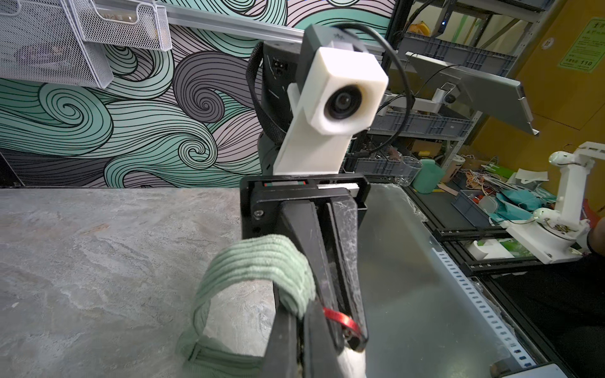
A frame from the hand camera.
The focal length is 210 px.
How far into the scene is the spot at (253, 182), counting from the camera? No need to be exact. roughly 6 in
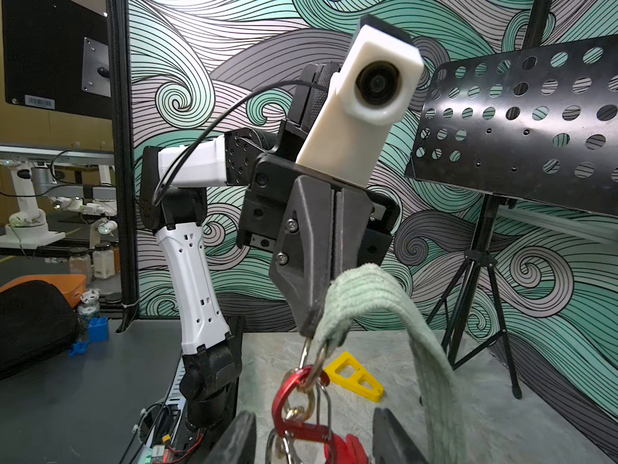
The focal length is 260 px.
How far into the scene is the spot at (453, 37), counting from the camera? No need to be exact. roughly 27 in
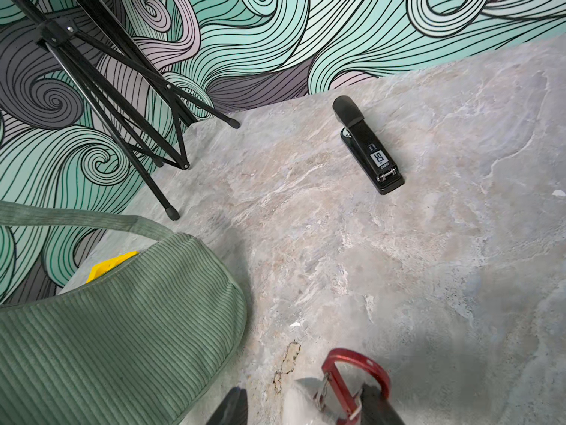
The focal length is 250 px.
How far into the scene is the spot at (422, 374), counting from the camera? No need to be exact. roughly 8 in
